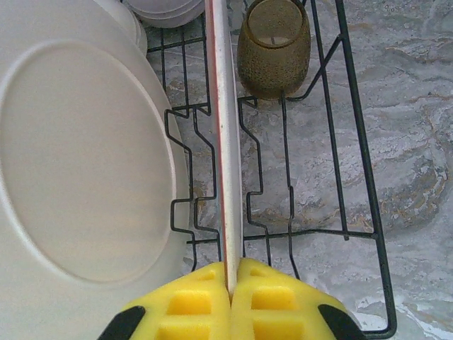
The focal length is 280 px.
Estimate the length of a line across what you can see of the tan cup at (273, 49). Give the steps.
Real size ~ 6.3 cm
Endpoints: (237, 49), (310, 49)
Apparent size = 310 - 237 = 73 px
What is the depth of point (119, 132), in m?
0.210
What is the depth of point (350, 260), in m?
0.283
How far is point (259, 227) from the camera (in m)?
0.302
